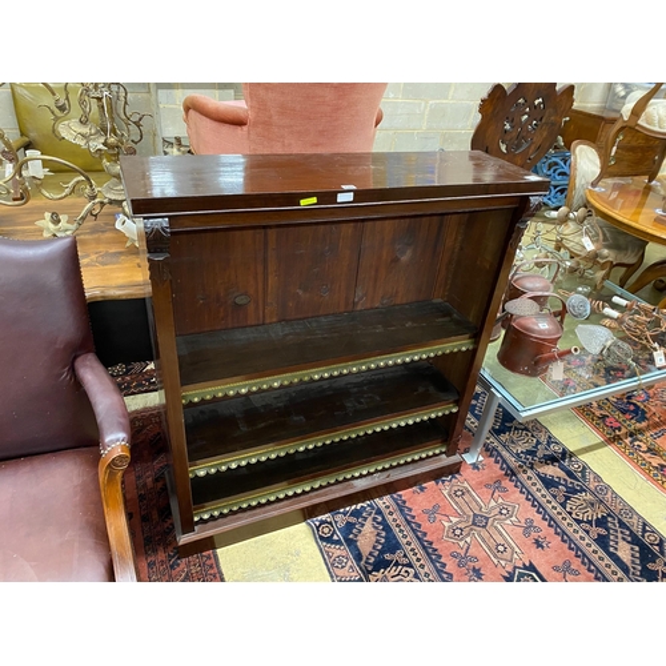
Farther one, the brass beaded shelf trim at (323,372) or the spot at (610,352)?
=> spot at (610,352)
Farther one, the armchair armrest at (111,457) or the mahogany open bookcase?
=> mahogany open bookcase
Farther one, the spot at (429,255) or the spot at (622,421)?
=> spot at (622,421)
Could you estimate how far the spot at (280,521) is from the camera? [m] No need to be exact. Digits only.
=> 2.0
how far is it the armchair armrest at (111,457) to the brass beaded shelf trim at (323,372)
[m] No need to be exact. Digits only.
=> 0.6
